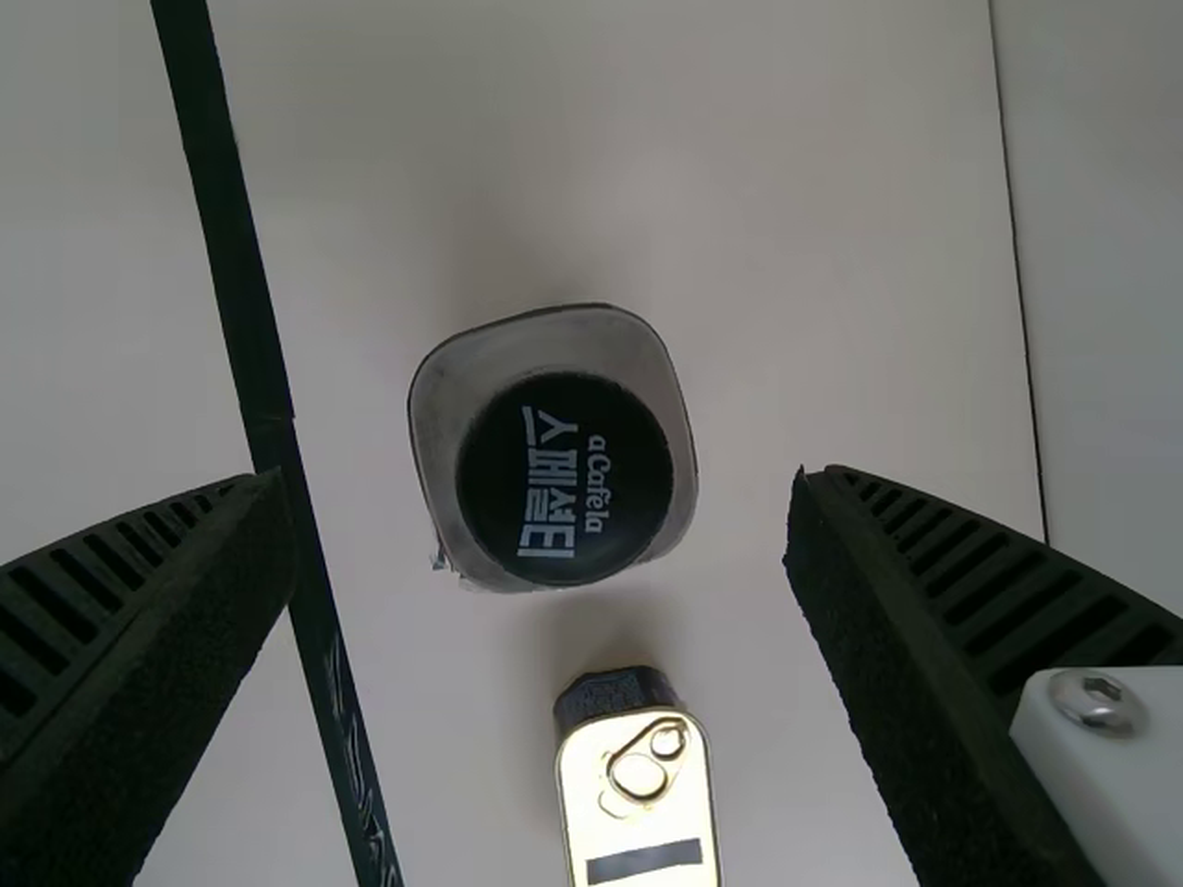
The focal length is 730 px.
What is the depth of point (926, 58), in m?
0.289
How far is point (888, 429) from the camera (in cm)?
30.3
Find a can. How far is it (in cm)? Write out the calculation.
Pixel: (634, 758)
Edges: (559, 788), (708, 773)
Size in the image = sqrt((708 - 559)^2 + (788 - 773)^2) = 150 px
Actual size ≈ 5.4 cm
Depth = focal length * actual size / size in the image = 730 * 5.4 / 150 = 26.3 cm
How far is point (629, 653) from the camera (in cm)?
30.3
